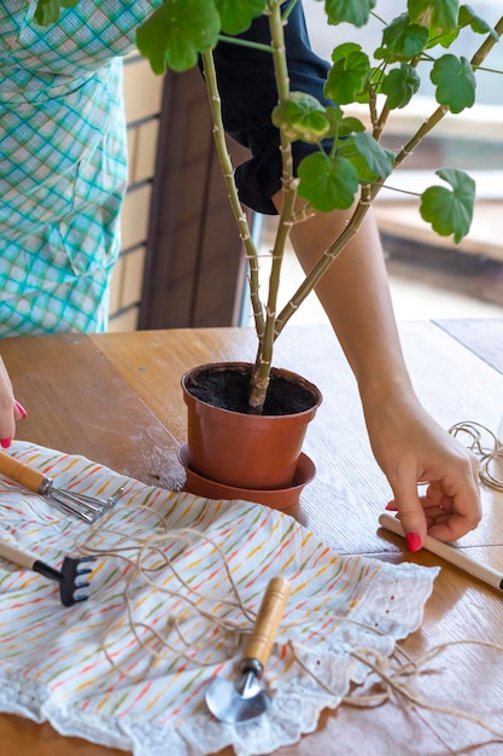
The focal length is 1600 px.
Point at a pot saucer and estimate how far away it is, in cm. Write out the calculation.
Location: (247, 493)
Endpoints: (186, 481), (309, 482)
Span in the image = √((309 − 186)² + (482 − 481)²) = 123 px
True span ≈ 13.7 cm
Depth = focal length × true span / span in the image = 1600 × 13.7 / 123 = 178.2 cm
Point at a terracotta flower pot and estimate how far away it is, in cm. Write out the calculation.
Location: (243, 431)
Endpoints: (185, 401), (299, 451)
Span in the image = √((299 − 185)² + (451 − 401)²) = 124 px
True span ≈ 13.8 cm
Depth = focal length × true span / span in the image = 1600 × 13.8 / 124 = 178.1 cm
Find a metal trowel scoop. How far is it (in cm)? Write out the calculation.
Location: (252, 663)
Endpoints: (228, 723), (284, 577)
Span in the image = √((284 − 228)² + (723 − 577)²) = 156 px
True span ≈ 14.4 cm
Depth = focal length × true span / span in the image = 1600 × 14.4 / 156 = 147.7 cm
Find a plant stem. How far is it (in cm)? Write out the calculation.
Location: (233, 189)
Endpoints: (204, 53), (262, 336)
Span in the image = √((262 − 204)² + (336 − 53)²) = 289 px
True span ≈ 30.3 cm
Depth = focal length × true span / span in the image = 1600 × 30.3 / 289 = 167.8 cm
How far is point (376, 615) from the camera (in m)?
1.608
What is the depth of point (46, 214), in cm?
229.8
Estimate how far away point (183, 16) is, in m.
1.451
